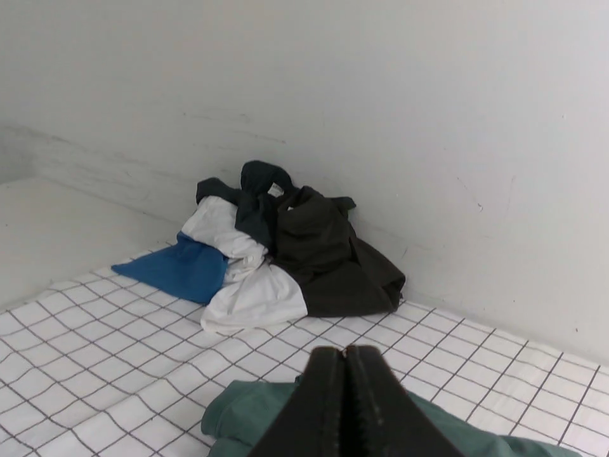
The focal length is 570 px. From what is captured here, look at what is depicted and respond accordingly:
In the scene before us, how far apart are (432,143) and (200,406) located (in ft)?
1.543

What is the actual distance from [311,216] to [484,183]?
26.6 centimetres

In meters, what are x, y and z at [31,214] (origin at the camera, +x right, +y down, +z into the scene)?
(-0.597, -0.031, 1.291)

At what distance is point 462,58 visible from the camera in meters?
0.747

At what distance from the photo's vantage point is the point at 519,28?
0.692 metres

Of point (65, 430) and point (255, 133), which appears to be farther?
point (255, 133)

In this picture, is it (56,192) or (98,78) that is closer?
(98,78)

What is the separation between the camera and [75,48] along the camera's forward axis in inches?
49.48

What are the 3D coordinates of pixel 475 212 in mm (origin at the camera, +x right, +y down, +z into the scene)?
(243, -22, 811)

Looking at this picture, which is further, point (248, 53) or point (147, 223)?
point (147, 223)

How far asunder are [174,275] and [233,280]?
136 millimetres

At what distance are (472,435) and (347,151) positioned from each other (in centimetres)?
48.9

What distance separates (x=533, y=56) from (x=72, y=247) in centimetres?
89.0

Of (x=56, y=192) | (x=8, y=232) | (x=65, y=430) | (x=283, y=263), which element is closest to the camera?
(x=65, y=430)

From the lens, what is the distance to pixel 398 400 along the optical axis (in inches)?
3.54

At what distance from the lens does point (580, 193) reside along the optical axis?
0.711 metres

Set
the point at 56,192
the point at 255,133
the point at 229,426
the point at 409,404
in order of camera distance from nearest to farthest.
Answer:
the point at 409,404 → the point at 229,426 → the point at 255,133 → the point at 56,192

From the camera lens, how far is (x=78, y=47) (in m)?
1.251

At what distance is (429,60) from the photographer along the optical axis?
2.548 feet

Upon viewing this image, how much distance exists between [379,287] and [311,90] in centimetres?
33.0

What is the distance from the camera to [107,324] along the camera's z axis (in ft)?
2.822

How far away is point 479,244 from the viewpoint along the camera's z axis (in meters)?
0.823

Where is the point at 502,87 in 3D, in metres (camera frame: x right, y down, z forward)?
(0.251, -0.179, 0.727)
